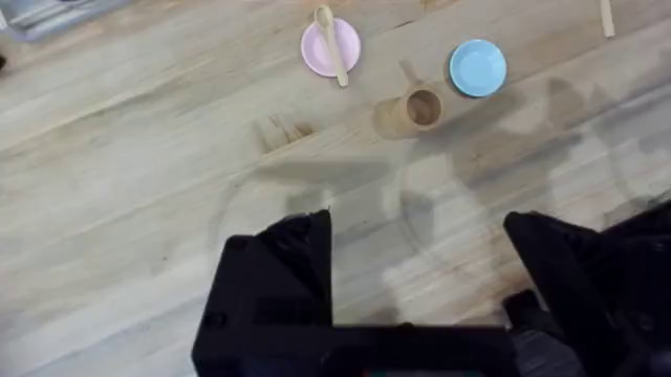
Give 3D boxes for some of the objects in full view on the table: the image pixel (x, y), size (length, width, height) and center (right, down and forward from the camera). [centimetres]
- wooden cup: [419, 110]; [8.0, 5.8, 5.7]; [9.4, -9.7, 49.8] cm

